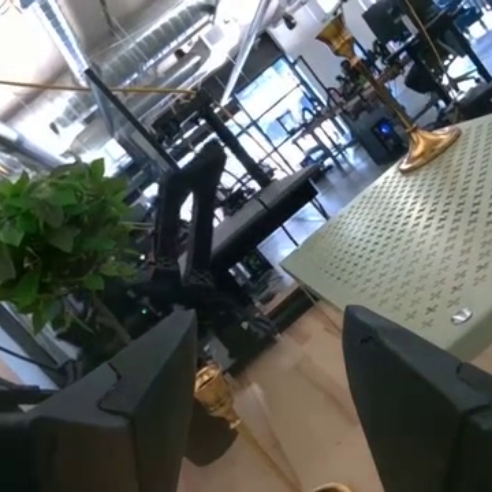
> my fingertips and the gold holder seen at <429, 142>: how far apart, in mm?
383
